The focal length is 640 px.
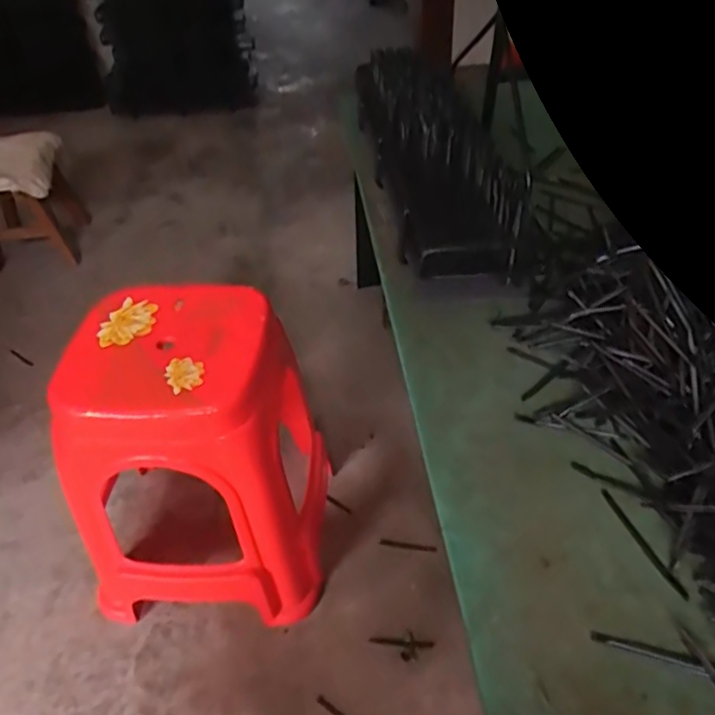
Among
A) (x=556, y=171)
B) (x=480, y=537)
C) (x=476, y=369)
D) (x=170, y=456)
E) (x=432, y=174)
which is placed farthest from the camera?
(x=556, y=171)

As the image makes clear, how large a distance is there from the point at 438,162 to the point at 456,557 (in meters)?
0.501

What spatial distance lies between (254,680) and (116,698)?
0.739ft

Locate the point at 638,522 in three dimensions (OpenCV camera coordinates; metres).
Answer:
(0.229, 0.134, 0.524)

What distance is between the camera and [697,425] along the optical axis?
1.789 ft

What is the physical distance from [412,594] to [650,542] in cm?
64.4

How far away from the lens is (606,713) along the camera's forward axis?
423mm

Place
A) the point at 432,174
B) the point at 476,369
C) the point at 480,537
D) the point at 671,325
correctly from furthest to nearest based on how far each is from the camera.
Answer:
the point at 432,174 → the point at 476,369 → the point at 671,325 → the point at 480,537

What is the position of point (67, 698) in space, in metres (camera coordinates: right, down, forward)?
(-0.458, 0.539, 1.018)

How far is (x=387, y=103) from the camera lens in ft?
3.164

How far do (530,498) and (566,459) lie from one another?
0.054 metres

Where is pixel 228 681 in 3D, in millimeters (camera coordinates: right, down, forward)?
(-202, 509, 1011)

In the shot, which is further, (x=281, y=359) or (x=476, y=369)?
(x=281, y=359)

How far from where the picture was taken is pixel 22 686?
1.027m

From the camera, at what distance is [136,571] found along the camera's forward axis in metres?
1.008

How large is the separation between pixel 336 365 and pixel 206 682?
2.375 ft

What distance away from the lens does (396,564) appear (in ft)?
3.713

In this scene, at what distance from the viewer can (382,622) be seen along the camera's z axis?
1068 mm

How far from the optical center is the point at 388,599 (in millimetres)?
1093

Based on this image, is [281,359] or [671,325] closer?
[671,325]

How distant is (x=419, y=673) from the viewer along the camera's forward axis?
1007 mm

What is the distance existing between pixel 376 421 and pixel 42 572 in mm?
707

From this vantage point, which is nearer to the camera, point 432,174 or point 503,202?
point 503,202
